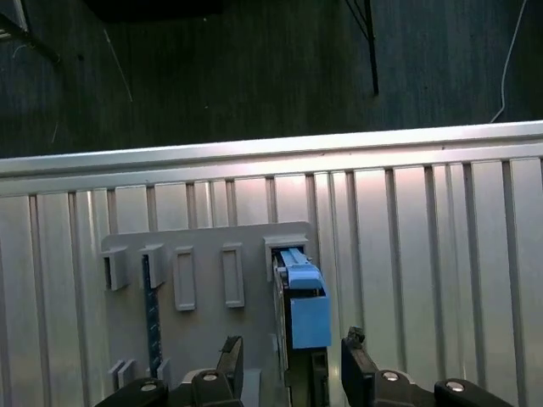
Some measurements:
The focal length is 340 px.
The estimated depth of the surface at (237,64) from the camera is 115.0 centimeters.
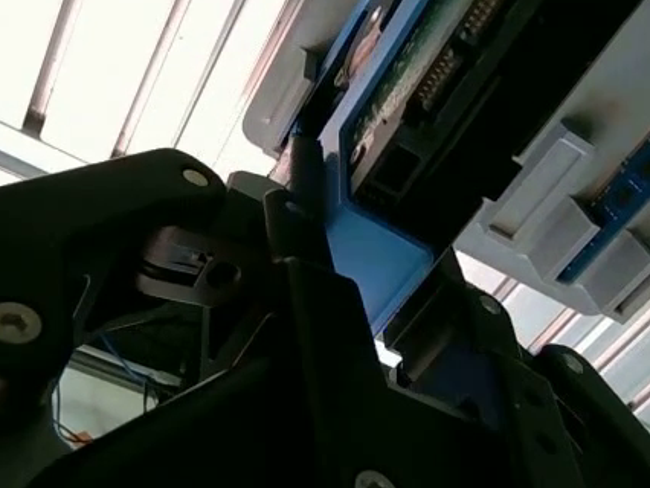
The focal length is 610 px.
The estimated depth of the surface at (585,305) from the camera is 31.1 centimeters.
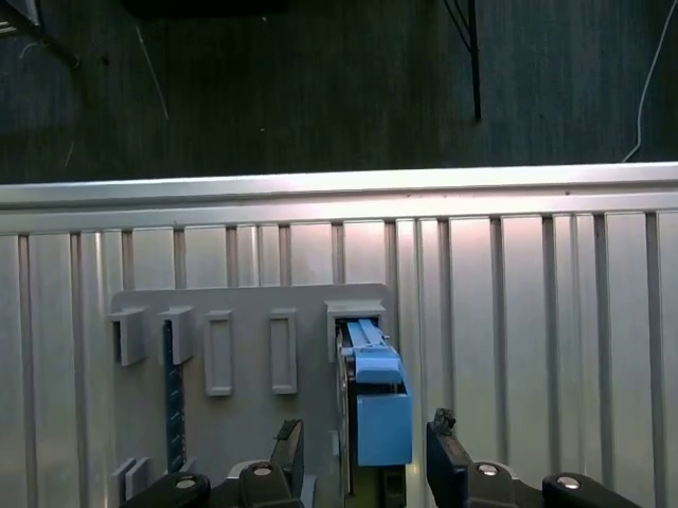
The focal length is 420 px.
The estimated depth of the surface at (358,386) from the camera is 15.9 centimeters.
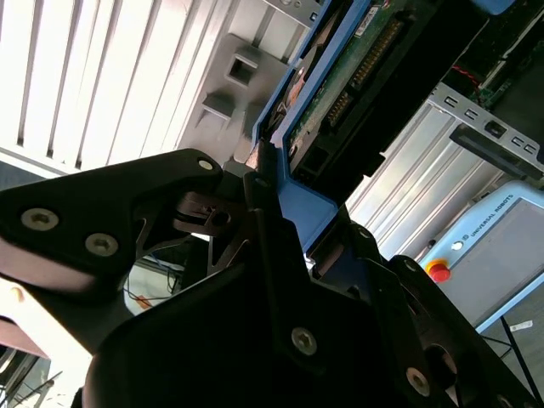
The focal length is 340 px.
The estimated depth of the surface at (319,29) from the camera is 20.1 centimeters.
